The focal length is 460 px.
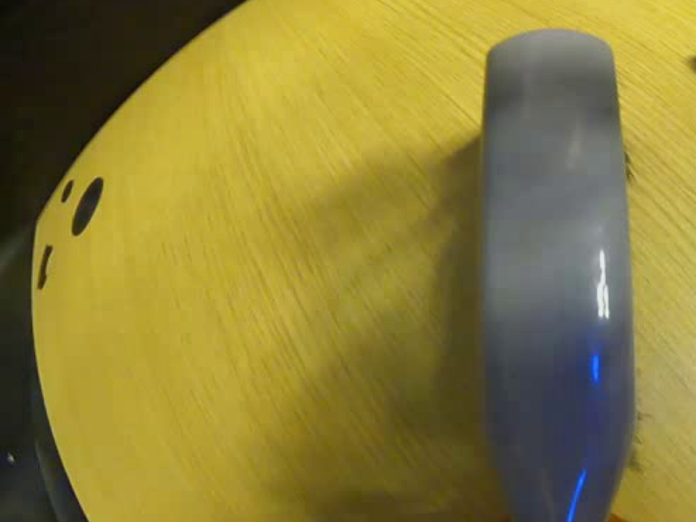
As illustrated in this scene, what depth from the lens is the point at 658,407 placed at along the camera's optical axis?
0.113 metres

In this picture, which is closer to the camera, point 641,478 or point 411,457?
point 641,478

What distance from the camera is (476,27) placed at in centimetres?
19.5

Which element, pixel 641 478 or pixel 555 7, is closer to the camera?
pixel 641 478

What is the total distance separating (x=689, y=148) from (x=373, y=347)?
150 mm

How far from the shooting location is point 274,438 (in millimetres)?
187

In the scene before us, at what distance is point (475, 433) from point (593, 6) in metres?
0.227

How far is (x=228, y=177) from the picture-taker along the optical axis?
0.244 m

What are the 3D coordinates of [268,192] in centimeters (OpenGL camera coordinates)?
(-4.1, 3.8, -22.2)

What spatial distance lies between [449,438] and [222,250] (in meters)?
0.151

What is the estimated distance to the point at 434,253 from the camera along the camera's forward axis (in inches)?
6.59

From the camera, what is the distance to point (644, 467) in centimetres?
11.0

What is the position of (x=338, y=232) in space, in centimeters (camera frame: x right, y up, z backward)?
(-0.5, 1.4, -19.3)

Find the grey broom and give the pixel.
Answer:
(555, 280)

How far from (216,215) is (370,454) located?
0.513 feet

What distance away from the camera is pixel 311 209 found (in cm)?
20.4

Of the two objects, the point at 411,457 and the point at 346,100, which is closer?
the point at 411,457

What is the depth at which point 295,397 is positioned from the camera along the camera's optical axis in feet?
0.607

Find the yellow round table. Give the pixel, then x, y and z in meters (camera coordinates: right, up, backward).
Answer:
(268,294), at (-0.037, -0.015, -0.205)
